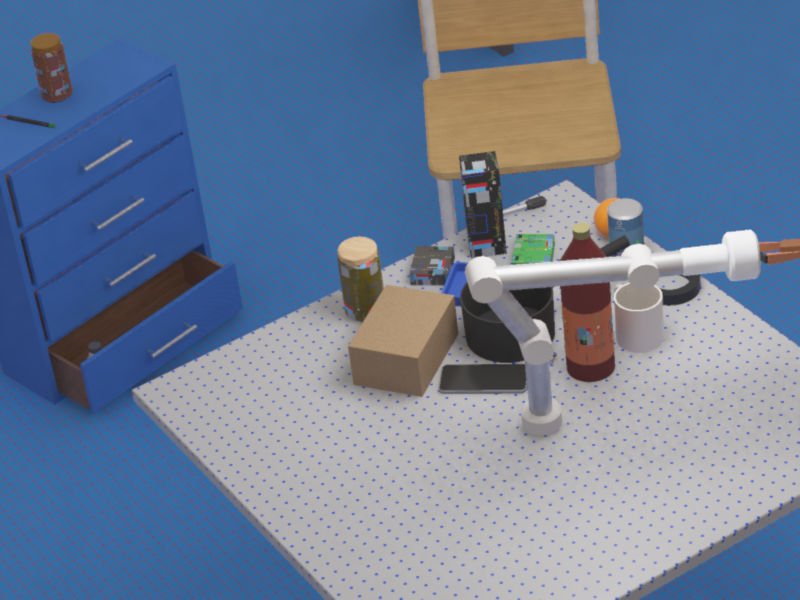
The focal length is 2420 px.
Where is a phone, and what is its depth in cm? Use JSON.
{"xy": [483, 379], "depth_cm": 434.6}
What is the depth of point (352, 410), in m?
4.33
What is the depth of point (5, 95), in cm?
681.9
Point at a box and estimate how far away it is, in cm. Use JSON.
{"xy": [533, 248], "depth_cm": 460.9}
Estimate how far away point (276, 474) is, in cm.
421.3
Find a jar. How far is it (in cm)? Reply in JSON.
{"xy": [359, 276], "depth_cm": 445.6}
